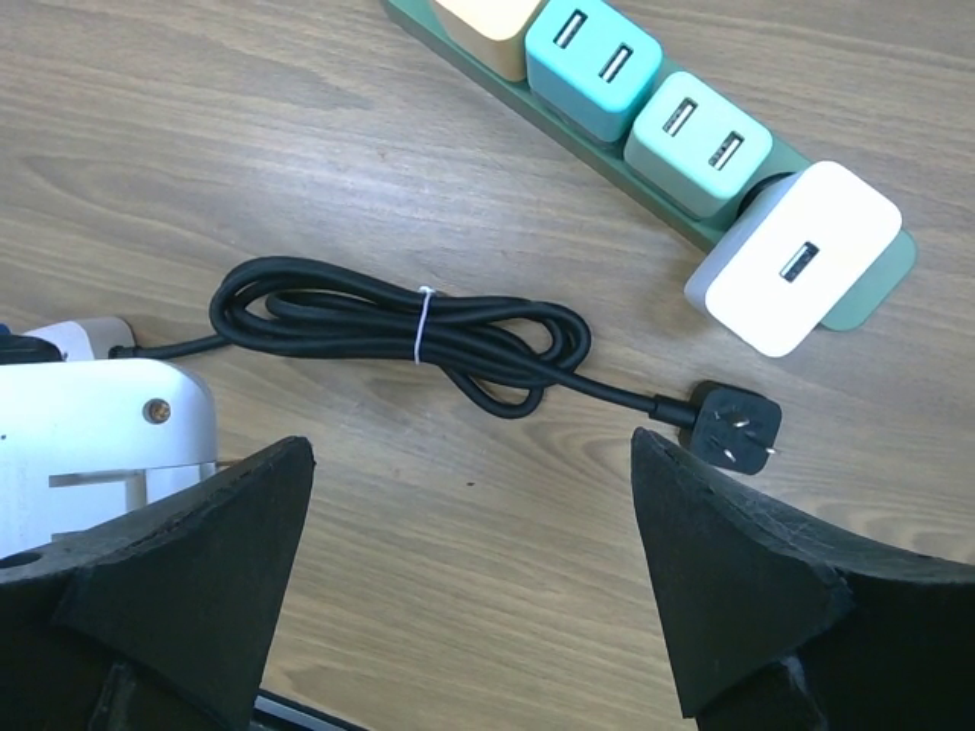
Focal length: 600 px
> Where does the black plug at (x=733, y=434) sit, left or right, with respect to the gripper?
right
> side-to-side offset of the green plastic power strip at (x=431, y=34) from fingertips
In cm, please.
left 2 cm
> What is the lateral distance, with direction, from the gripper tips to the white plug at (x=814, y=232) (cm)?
right 10 cm
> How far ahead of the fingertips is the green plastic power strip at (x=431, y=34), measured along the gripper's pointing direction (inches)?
approx. 7 in
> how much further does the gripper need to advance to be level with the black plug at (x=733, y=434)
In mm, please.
approx. 60 mm
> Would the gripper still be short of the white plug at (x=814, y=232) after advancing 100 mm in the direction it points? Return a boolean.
false
